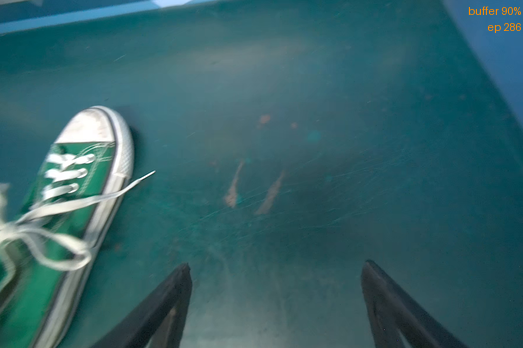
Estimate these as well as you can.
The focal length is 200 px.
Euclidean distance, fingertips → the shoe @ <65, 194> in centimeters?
25.1

